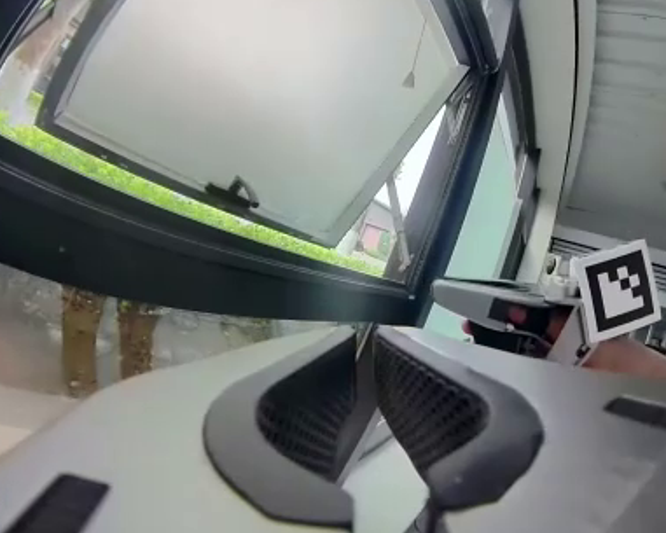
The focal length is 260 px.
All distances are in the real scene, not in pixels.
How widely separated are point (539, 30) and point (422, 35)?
1.067 metres

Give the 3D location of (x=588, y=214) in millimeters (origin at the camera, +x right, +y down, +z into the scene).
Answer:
(3777, -569, 2849)

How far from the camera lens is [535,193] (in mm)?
2574

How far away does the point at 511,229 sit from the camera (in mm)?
1907

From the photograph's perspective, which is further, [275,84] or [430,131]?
[430,131]

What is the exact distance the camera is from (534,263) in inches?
99.16

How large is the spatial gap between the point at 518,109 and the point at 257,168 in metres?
1.883

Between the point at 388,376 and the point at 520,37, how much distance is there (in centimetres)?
181.3

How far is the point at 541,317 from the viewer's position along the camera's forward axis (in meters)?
0.185

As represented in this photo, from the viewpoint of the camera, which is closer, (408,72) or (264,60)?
(264,60)

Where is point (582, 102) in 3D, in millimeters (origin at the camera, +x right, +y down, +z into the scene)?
(1788, -1074, 1143)

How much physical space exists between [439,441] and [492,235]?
1.811 metres

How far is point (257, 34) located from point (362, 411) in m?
0.991

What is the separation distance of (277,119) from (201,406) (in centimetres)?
60.7

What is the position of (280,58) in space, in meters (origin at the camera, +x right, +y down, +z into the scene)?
(-0.123, -0.427, 0.441)

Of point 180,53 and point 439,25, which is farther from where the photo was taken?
point 439,25

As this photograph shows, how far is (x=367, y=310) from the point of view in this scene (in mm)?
574

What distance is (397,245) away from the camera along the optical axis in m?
0.749

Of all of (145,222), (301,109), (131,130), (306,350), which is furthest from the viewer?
(301,109)

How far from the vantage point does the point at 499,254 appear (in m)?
1.954

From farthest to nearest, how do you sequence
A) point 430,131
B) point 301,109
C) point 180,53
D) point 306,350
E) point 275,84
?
point 430,131 → point 301,109 → point 275,84 → point 180,53 → point 306,350

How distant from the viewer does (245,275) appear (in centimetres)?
33.0

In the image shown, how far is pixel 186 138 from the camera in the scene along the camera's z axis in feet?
1.528
